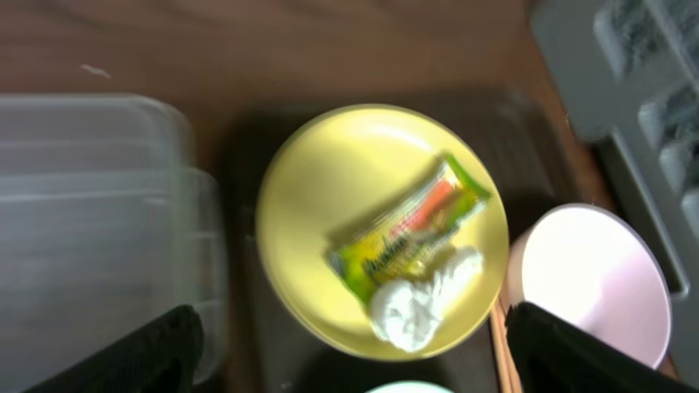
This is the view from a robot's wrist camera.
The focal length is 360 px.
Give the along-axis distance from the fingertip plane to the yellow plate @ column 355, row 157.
19.7 cm
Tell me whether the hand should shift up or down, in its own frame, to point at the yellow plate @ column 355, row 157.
down
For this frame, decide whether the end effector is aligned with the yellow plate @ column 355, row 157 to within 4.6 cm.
yes
